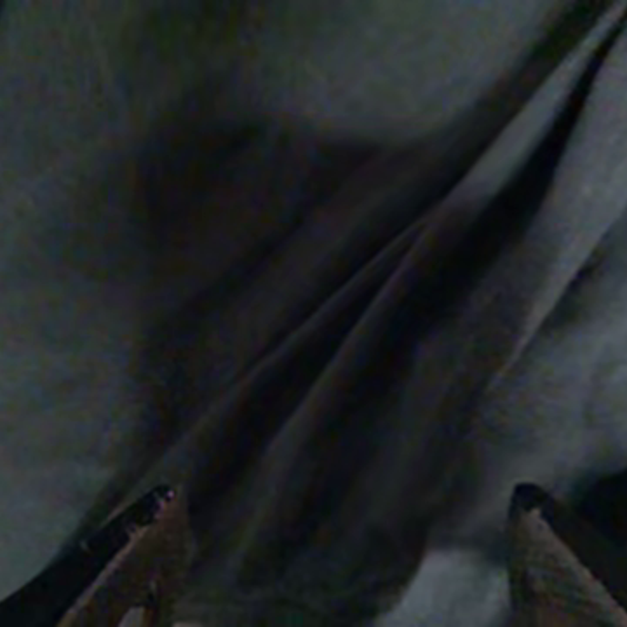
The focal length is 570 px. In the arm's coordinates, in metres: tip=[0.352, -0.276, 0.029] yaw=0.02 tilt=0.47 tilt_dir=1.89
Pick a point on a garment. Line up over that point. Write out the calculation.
Garment: pixel (333, 262)
Spot straight below the gripper: (350, 467)
Offset right in the picture ≈ -0.004 m
Offset up in the picture ≈ 0.045 m
Picture right, in the arm's axes = (cos(yaw), sin(yaw)) = (cos(0.02), sin(0.02)) = (1.000, 0.020)
Picture up, in the arm's axes = (-sin(yaw), cos(yaw)) = (-0.020, 1.000)
Move = offset right × picture right + offset up × picture up = -0.004 × (1.000, 0.020) + 0.045 × (-0.020, 1.000) = (-0.005, 0.045) m
Goal = tip + move = (0.352, -0.276) + (-0.005, 0.045) = (0.347, -0.231) m
Distance to move = √((-0.005)² + 0.045²) = 0.045 m
Lined up before the move (within 0.02 m)? 0.045 ≥ 0.02, so no
